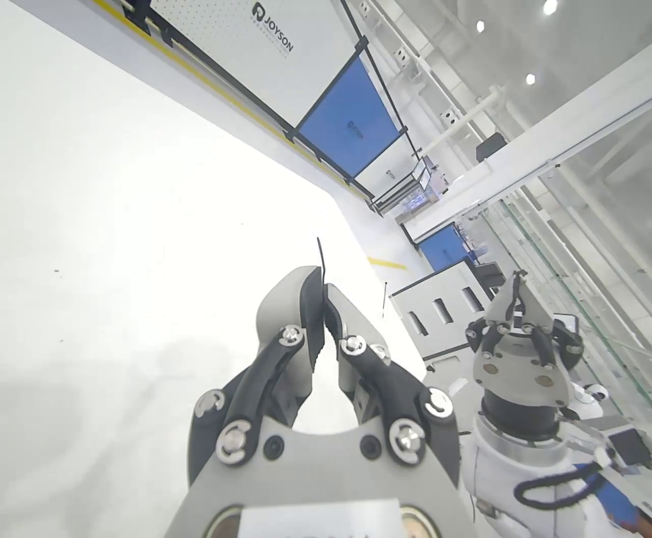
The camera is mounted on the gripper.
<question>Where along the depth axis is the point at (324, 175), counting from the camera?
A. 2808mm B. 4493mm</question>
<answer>A. 2808mm</answer>
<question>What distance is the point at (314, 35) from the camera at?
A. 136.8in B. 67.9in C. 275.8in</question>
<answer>B. 67.9in</answer>
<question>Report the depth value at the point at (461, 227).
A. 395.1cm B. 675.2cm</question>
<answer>A. 395.1cm</answer>
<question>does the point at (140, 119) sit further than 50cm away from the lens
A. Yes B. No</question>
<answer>B. No</answer>
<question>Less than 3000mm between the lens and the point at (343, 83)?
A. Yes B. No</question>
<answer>A. Yes</answer>
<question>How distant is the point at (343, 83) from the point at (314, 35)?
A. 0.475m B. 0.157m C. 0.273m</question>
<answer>A. 0.475m</answer>
